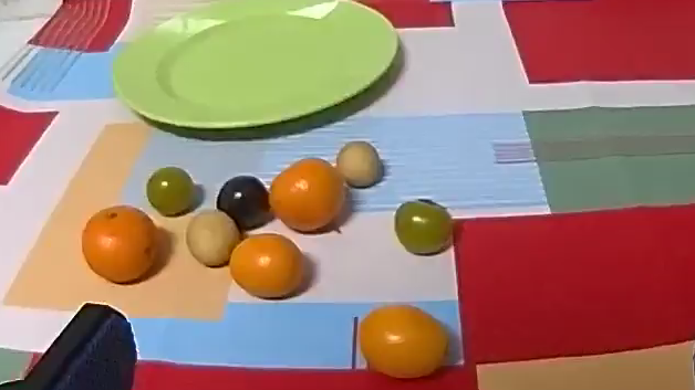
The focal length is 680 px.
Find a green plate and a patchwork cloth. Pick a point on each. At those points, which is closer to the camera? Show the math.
Green plate: pixel (257, 62), depth ≈ 52.2 cm
Patchwork cloth: pixel (639, 264), depth ≈ 33.0 cm
Depths: 33.0 < 52.2
Closer: patchwork cloth
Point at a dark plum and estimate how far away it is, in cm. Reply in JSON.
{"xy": [246, 200], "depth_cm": 34.8}
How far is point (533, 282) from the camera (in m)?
0.32
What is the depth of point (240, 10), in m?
0.58
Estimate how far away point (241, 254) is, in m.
0.31
